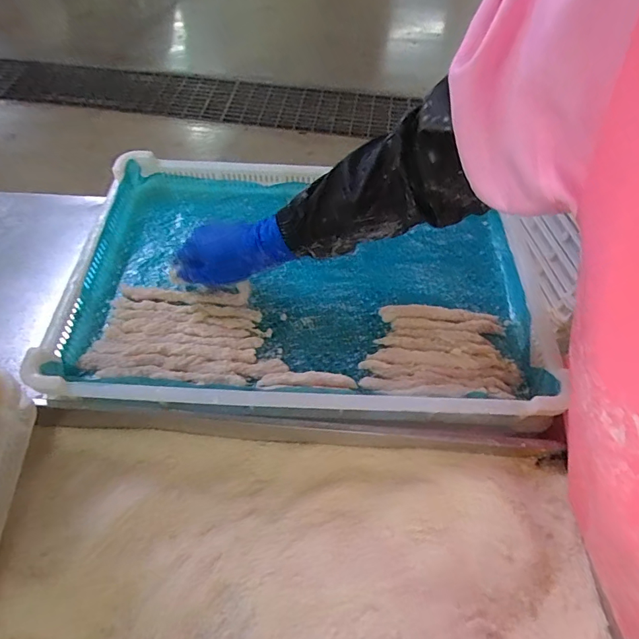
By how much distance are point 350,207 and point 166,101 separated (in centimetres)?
236.3

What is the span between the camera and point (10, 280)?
66.9cm

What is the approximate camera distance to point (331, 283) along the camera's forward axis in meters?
0.593

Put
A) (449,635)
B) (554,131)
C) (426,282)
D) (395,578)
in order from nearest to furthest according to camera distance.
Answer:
(554,131), (449,635), (395,578), (426,282)

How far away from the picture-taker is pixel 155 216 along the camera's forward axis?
0.654m

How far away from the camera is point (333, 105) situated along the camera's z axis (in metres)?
2.334

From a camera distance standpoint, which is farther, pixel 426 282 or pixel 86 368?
pixel 426 282

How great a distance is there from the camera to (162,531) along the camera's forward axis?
0.476 meters

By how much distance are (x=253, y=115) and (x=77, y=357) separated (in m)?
2.149

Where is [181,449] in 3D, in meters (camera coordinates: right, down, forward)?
(-0.160, 0.151, 0.512)

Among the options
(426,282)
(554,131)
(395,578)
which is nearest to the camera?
(554,131)

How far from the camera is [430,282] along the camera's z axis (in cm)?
60.4

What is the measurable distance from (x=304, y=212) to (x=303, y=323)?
0.145m

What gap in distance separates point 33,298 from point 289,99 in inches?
81.21

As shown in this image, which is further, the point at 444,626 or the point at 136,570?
the point at 136,570

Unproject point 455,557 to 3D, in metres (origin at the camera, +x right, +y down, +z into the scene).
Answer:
(0.135, 0.237, 0.442)

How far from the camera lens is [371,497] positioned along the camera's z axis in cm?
49.1

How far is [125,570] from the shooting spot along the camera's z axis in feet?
1.491

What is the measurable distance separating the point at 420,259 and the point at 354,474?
0.997 ft

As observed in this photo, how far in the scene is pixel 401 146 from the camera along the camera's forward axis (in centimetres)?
40.8

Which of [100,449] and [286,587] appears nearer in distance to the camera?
[286,587]

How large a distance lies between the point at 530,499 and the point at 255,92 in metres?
2.504

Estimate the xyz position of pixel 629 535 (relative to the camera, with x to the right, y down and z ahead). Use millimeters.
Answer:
(177, 123, 253)
